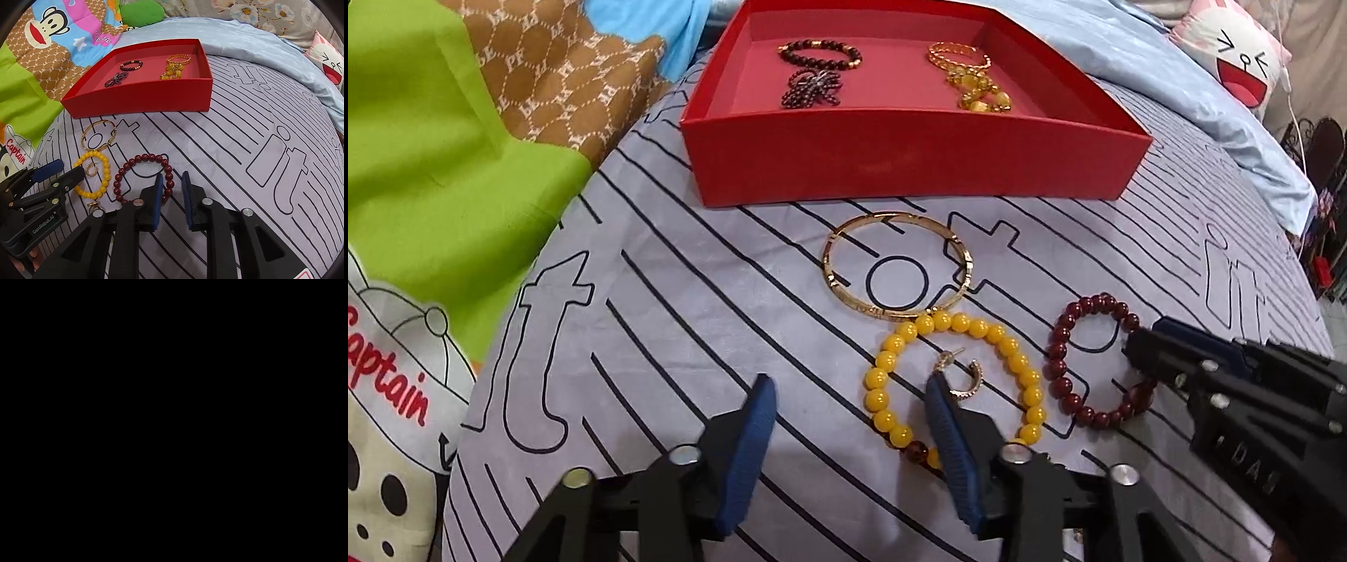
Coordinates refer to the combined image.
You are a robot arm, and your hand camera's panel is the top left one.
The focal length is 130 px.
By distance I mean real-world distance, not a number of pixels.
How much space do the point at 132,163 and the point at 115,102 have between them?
0.089 meters

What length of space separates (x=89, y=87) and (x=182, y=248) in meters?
0.319

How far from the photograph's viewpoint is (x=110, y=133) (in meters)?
0.169

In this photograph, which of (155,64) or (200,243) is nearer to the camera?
(200,243)

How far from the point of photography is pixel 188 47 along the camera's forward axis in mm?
278

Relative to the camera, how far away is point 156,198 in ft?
0.268

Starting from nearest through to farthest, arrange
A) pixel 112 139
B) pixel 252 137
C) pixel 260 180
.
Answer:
pixel 260 180 < pixel 252 137 < pixel 112 139

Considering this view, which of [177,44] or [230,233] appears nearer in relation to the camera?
[230,233]

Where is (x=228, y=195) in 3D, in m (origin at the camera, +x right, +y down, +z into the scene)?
(0.053, 0.048, 0.111)

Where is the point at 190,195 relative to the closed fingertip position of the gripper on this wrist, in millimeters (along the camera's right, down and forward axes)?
(11, -2, -45)

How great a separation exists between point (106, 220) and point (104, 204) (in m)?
0.067

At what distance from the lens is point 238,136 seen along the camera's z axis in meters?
0.145

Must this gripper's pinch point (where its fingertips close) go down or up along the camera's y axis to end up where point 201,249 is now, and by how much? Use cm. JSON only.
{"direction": "down", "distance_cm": 5.6}

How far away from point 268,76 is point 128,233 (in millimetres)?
362

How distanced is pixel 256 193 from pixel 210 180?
0.052m

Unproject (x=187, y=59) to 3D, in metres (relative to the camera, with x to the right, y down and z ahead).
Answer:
(0.036, -0.204, 0.273)

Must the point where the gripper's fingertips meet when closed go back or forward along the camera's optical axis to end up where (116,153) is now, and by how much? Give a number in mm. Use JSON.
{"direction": "forward", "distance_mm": 20}

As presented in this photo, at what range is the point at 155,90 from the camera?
0.471ft

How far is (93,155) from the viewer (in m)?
0.151

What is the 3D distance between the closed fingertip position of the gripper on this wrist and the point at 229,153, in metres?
0.066

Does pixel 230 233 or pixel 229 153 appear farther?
pixel 229 153

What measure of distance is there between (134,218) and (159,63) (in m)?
0.313

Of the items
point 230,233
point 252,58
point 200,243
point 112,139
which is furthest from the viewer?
point 252,58

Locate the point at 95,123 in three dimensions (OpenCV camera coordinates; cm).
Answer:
(-12.3, -3.3, 18.4)

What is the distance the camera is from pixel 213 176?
0.405ft

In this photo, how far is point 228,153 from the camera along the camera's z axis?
0.441 feet

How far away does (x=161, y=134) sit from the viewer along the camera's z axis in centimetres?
15.7
